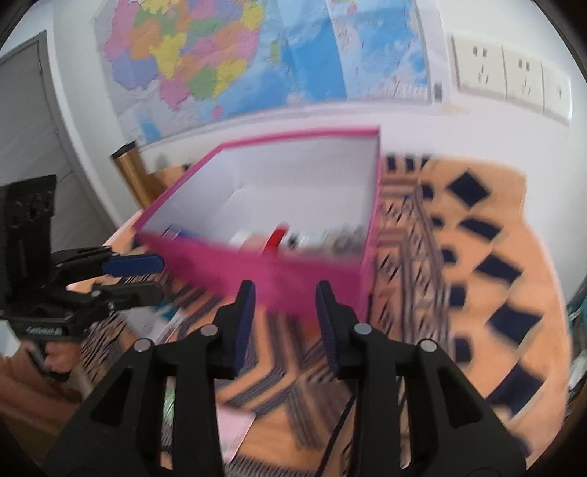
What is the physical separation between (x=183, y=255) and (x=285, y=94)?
30.4cm

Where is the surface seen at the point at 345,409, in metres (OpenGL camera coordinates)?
(0.051, -0.148, -0.138)

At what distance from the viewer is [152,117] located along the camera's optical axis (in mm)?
512

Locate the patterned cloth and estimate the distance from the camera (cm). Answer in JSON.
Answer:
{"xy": [477, 257], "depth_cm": 20.3}

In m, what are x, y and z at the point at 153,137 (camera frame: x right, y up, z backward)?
(-0.403, 0.286, -0.565)

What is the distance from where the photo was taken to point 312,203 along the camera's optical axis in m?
0.36

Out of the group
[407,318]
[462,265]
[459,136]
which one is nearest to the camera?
[407,318]

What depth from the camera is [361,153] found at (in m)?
0.31

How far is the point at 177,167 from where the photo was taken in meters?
0.56

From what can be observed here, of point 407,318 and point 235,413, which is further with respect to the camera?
point 407,318

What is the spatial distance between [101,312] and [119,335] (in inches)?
8.31

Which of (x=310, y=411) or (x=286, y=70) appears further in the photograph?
(x=286, y=70)

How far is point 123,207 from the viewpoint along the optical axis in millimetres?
1112

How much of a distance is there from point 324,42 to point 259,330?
39.9cm

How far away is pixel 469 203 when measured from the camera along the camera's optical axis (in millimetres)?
267

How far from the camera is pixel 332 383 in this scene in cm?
16.1

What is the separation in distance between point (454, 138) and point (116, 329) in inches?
23.42

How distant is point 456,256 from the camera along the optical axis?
0.712 feet
